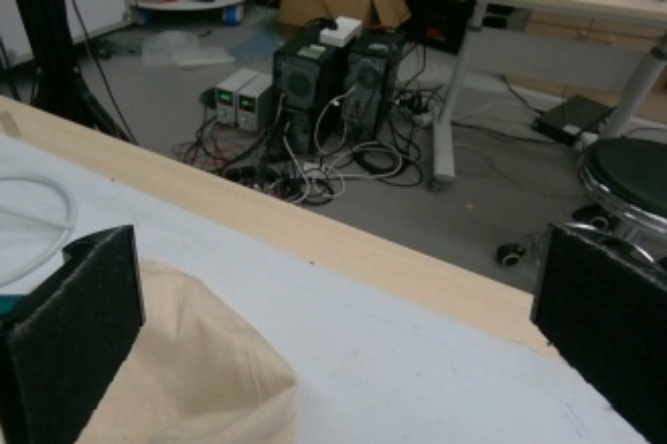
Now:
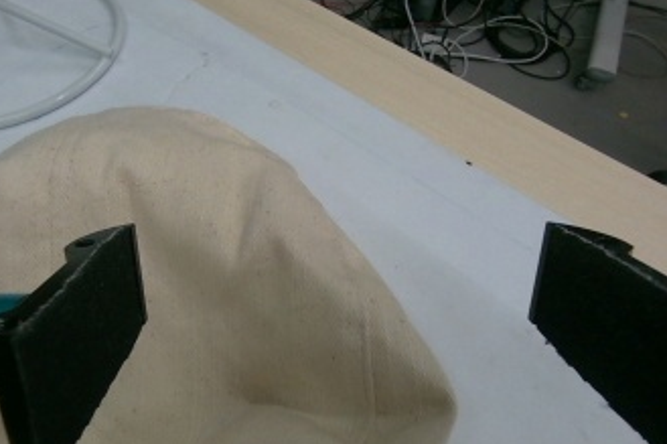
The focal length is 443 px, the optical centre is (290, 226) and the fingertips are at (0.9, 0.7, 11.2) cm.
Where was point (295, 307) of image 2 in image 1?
[211, 352]
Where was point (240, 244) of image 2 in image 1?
[177, 325]
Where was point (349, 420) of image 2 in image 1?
[249, 407]
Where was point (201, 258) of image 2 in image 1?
[155, 337]
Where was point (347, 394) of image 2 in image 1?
[246, 392]
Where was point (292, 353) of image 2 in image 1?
[214, 380]
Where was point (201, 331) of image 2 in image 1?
[160, 382]
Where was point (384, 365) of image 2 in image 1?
[261, 370]
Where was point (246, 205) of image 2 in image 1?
[178, 304]
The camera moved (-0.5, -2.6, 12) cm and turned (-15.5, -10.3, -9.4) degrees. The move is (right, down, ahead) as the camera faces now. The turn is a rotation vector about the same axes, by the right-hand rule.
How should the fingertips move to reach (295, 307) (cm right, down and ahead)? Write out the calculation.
Same point in image 1: (211, 352)
Lens distortion: small
Corrected for the turn = (211, 352) rotated by (15.5, 10.3, 9.4) degrees = (284, 221)
Parallax in y = 221 - 307 = -86 px
Pixels from centre = 221 - 226 = -5 px
Depth = (focal length * move down - pixels from centre * move ahead) / parallax = (443 * (-2.6) - (-5) * 12) / (-86) = (-1151.8 - (-60)) / (-86) = -1091.8 / (-86) = 12.7 cm
Right of the camera = (x - centre x) * depth / focal length = (295 - 290) * 12.7 / 443 = 0.1 cm
Down from the camera = (y - centre y) * depth / focal length = (307 - 226) * 12.7 / 443 = 2.3 cm
From the fingertips = (right, down, depth) - fingertips = (0.1, 2.3, 12.7) - (0.9, 0.7, 11.2) = (-0.8, 1.6, 1.5) cm
Between the fingers? no
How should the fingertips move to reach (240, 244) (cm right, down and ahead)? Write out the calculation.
Same point in image 1: (177, 325)
Lens distortion: small
Corrected for the turn = (177, 325) rotated by (15.5, 10.3, 9.4) degrees = (256, 190)
Parallax in y = 190 - 244 = -54 px
Pixels from centre = 190 - 226 = -36 px
Depth = (focal length * move down - pixels from centre * move ahead) / parallax = (443 * (-2.6) - (-36) * 12) / (-54) = (-1151.8 - (-432)) / (-54) = -719.8 / (-54) = 13.3 cm
Right of the camera = (x - centre x) * depth / focal length = (240 - 290) * 13.3 / 443 = -1.5 cm
Down from the camera = (y - centre y) * depth / focal length = (244 - 226) * 13.3 / 443 = 0.5 cm
From the fingertips = (right, down, depth) - fingertips = (-1.5, 0.5, 13.3) - (0.9, 0.7, 11.2) = (-2.4, -0.2, 2.1) cm
Between the fingers? no
